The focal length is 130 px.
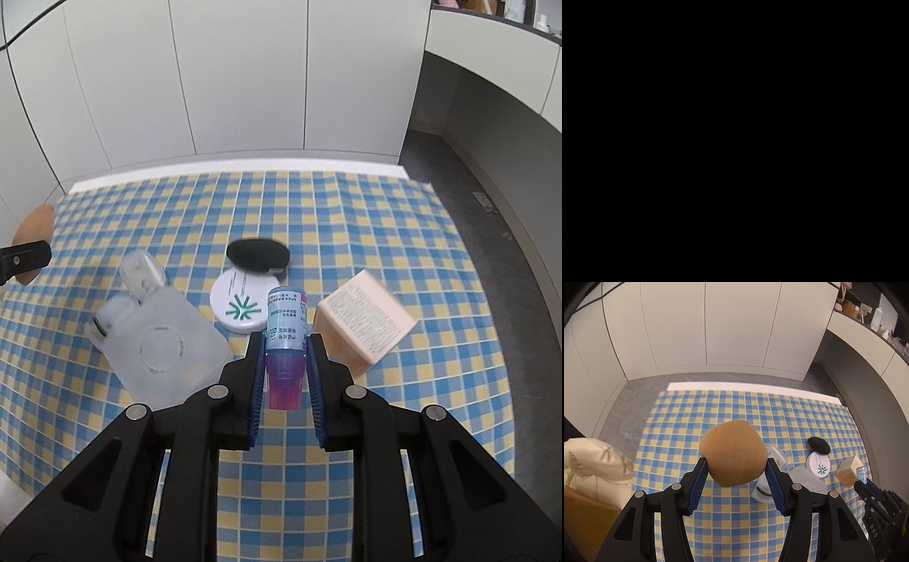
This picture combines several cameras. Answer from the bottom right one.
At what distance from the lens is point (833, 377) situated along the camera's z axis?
1225 millimetres

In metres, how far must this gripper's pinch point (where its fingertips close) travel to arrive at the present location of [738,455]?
0.030

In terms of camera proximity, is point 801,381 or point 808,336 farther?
point 801,381

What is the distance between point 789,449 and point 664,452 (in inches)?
9.37

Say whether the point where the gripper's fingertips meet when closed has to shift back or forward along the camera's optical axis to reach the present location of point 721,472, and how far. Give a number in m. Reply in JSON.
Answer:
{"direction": "back", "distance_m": 0.025}

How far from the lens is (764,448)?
11.4cm

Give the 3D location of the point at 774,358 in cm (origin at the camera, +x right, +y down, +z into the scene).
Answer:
(31.9, -56.3, 94.4)

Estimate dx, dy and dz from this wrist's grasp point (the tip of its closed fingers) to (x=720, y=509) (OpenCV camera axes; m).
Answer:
(-0.024, 0.091, 0.048)

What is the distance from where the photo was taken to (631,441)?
0.682 metres

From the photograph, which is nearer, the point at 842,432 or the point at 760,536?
the point at 760,536

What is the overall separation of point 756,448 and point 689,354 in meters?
1.061

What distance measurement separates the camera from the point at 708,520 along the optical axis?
16.6 centimetres

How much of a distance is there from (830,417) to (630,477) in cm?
51.6

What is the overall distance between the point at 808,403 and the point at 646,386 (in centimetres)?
120.4

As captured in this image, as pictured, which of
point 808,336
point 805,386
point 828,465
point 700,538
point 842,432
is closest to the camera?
point 700,538

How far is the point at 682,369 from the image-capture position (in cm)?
100.6

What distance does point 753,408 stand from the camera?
0.289m

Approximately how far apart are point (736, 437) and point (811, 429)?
239 millimetres

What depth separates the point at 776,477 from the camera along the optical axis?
8.5 cm

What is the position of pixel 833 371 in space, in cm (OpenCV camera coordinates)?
(121.3, -69.9, 121.0)

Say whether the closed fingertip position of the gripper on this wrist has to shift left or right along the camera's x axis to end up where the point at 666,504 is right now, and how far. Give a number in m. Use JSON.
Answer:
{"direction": "left", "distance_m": 0.037}

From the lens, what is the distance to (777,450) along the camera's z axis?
0.230m

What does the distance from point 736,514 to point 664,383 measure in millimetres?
1124

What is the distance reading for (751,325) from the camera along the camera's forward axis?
70.7cm

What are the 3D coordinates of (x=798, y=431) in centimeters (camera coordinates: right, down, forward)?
(13.6, 0.8, 26.6)

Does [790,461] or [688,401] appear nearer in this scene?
[790,461]

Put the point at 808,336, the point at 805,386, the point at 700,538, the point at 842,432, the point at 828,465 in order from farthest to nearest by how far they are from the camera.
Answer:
the point at 805,386 → the point at 808,336 → the point at 842,432 → the point at 828,465 → the point at 700,538
